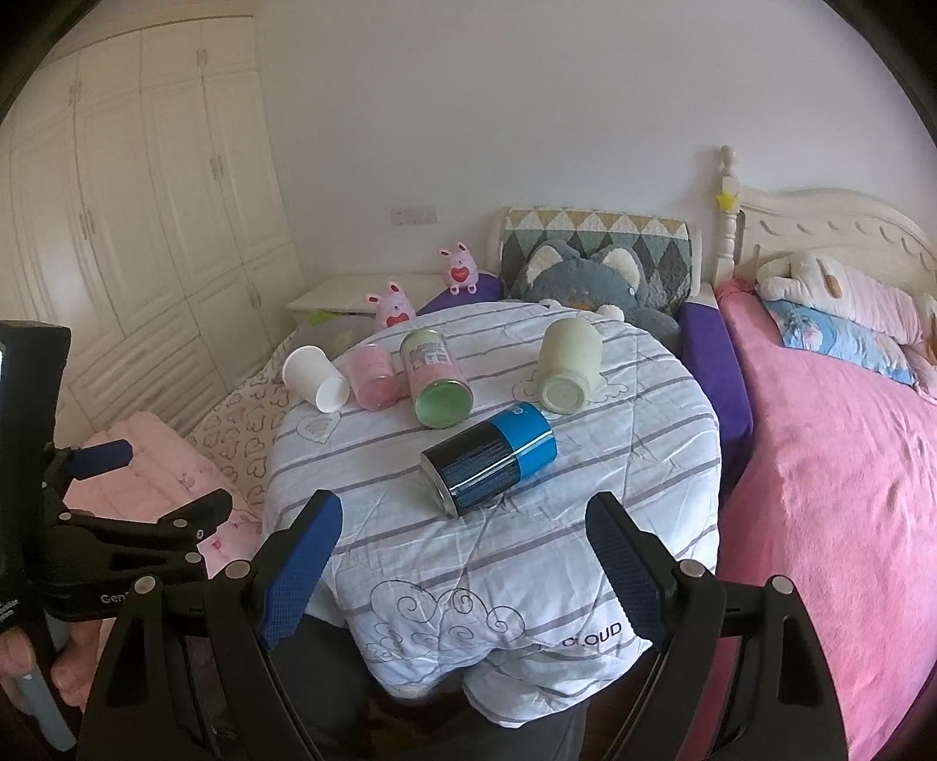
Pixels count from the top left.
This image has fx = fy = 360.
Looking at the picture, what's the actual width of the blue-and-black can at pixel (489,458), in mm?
It measures about 63 mm.
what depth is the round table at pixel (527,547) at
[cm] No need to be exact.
Approximately 27 cm.
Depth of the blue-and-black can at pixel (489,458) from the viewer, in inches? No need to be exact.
It's roughly 11 in from the lens.
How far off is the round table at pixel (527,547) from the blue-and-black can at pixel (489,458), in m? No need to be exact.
Around 0.08 m, point to point.
